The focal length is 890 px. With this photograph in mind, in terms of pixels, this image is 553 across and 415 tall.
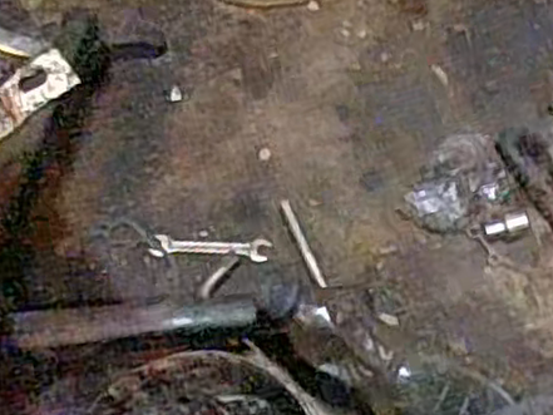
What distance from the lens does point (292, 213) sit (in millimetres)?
798

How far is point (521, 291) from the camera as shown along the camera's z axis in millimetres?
765

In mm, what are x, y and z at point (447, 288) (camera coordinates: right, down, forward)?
(148, 70, 769)

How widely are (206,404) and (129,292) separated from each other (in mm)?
133

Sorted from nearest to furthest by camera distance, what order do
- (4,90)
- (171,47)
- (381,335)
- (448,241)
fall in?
(4,90)
(381,335)
(448,241)
(171,47)

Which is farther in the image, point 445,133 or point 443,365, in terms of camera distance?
point 445,133

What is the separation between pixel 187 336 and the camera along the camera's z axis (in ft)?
2.20

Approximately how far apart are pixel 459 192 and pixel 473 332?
0.13 m

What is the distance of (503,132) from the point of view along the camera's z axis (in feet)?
2.68

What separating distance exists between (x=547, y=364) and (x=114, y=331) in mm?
357

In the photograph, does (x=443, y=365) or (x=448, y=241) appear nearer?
(x=443, y=365)

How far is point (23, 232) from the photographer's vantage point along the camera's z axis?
76.5 cm

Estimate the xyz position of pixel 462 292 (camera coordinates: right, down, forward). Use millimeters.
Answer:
(160, 74, 768)

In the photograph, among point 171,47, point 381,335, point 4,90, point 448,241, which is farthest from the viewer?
point 171,47

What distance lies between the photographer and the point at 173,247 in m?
0.78

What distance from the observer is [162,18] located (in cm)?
89.5

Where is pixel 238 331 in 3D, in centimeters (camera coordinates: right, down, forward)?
(-2.9, 9.4, 68.0)

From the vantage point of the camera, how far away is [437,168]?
0.81 meters

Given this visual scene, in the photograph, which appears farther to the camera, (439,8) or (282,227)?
(439,8)

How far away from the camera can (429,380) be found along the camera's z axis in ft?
2.13

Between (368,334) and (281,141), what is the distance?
10.04 inches

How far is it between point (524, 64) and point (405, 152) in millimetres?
159

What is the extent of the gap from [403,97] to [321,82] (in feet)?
0.26
